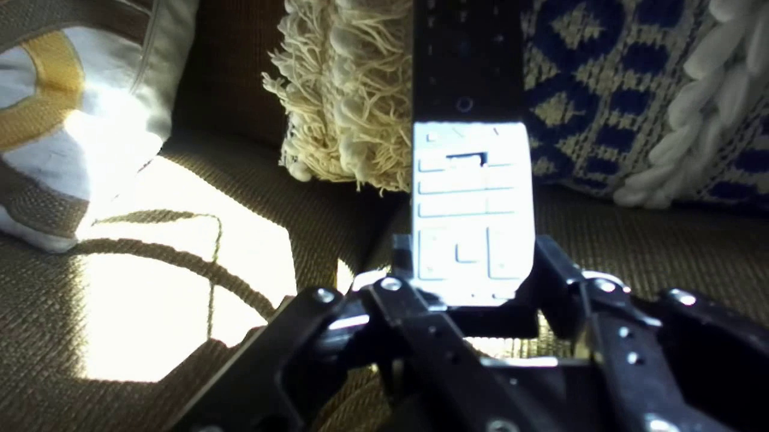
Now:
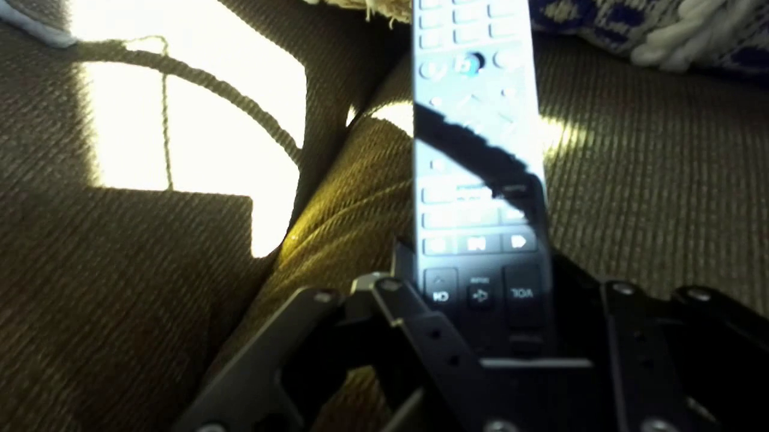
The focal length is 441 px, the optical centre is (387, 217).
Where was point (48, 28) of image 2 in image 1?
[49, 236]
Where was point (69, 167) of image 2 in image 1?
[54, 384]
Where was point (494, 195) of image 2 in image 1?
hidden
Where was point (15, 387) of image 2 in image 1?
out of view
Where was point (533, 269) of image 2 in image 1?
moved
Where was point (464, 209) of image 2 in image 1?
hidden
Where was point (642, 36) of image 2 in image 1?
[620, 181]
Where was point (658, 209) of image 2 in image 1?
hidden
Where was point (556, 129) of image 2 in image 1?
hidden
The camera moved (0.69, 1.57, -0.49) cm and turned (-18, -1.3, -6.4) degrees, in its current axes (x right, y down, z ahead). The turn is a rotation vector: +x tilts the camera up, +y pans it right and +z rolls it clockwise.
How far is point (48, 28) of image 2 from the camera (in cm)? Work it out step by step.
In image 1: (49, 236)
Lens distortion: small
With the camera's turn undone = (49, 236) rotated by (18, 1.3, 6.4) degrees = (56, 56)
Parallax in y = 56 - 28 = 28 px
Pixels from centre = 56 - 217 = -161 px
Depth = (focal length * move down - pixels from centre * move ahead) / parallax = (441 * 1.57 - (-161) * (-0.49)) / 28 = (692.37 - 78.89) / 28 = 613.48 / 28 = 21.9 cm
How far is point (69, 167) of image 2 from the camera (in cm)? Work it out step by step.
In image 1: (54, 384)
Lens distortion: small
With the camera's turn undone = (54, 384) rotated by (18, 1.3, 6.4) degrees = (78, 203)
Parallax in y = 203 - 167 = 36 px
Pixels from centre = 203 - 217 = -14 px
Depth = (focal length * move down - pixels from centre * move ahead) / parallax = (441 * 1.57 - (-14) * (-0.49)) / 36 = (692.37 - 6.86) / 36 = 685.51 / 36 = 19.0 cm
